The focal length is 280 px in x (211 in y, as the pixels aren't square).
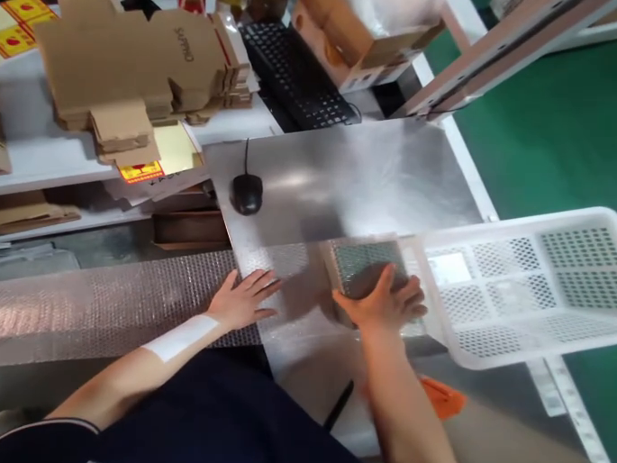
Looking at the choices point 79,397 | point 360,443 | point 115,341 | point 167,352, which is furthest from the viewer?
point 360,443

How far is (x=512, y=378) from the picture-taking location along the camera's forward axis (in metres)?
0.72

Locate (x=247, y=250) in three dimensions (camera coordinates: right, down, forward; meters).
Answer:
(-0.124, 0.053, 0.574)

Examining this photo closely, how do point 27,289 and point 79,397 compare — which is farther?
point 27,289

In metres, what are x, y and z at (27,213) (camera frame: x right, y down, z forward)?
(-0.850, -0.082, 0.681)

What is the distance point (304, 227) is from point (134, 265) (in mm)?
387

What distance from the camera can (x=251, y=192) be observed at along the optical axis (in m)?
0.59

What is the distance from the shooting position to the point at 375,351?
1.522ft

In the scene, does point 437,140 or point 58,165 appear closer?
point 58,165

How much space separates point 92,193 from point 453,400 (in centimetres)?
133.4

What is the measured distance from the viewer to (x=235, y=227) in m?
0.58

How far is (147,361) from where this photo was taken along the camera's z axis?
1.037 feet

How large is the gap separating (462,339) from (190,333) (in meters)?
0.52

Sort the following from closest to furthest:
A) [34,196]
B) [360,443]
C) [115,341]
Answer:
[115,341] → [360,443] → [34,196]

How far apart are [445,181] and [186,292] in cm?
66.0

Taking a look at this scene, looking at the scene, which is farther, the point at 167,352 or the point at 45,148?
the point at 45,148

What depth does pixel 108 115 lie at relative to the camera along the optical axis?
473 millimetres

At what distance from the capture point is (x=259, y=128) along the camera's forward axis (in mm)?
714

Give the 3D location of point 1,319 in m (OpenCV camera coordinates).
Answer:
(-0.702, 0.270, 0.478)

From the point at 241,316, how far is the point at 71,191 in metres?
1.06

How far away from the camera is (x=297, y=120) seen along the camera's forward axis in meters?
0.73

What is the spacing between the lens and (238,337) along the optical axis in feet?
1.74

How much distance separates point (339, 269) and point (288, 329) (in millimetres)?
192
